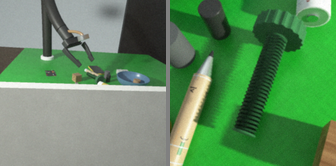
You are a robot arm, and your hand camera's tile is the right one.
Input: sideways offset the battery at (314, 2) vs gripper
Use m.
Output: 0.042 metres right or so.
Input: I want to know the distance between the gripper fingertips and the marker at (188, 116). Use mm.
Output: approx 100 millimetres
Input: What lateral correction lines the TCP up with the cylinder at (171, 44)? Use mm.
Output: That's 81 millimetres left.
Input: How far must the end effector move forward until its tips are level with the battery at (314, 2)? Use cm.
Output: Around 12.0 centimetres forward.
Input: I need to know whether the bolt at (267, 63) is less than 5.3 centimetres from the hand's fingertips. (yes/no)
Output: no
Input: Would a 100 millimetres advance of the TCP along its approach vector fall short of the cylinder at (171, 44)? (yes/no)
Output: no
